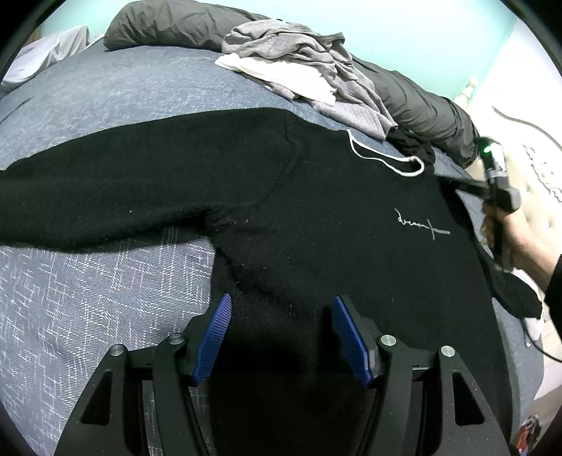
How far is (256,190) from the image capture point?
0.167 metres

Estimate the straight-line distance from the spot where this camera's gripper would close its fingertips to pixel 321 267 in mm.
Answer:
37

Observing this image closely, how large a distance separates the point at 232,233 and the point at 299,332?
0.075m

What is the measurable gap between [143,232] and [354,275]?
0.511 ft

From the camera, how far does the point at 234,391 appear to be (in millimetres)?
94

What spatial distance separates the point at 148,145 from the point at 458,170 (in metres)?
1.143

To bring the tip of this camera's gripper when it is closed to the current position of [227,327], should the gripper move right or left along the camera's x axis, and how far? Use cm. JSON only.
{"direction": "left", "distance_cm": 2.8}

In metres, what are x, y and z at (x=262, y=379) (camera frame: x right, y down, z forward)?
(-0.011, 0.079, 0.102)

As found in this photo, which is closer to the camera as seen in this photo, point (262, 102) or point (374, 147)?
point (262, 102)

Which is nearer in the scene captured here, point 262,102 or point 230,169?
point 230,169

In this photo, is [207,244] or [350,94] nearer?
[207,244]

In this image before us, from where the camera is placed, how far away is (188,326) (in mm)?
81

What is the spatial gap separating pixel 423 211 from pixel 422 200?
3.1 centimetres

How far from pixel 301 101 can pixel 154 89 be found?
0.997ft

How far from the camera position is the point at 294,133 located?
0.236m

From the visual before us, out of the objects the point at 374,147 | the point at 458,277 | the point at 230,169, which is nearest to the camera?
the point at 230,169

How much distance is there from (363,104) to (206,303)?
0.558 meters

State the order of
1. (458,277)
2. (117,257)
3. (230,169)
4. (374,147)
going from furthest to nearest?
(374,147) > (458,277) > (230,169) > (117,257)

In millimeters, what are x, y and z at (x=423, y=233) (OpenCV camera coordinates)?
(188, -7, 242)

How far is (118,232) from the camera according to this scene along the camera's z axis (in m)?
0.100

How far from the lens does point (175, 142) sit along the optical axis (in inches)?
6.25

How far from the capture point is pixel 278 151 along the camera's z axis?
0.206 m

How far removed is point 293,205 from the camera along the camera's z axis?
6.90 inches

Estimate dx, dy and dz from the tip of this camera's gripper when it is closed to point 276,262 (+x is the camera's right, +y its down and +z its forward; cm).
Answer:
(-0.3, -2.0, 0.6)

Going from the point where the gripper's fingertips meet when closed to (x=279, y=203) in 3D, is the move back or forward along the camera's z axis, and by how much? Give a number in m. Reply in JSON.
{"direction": "forward", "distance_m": 0.039}

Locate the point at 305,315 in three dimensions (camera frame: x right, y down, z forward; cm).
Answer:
(1.5, 4.7, 12.6)

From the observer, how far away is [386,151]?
423 millimetres
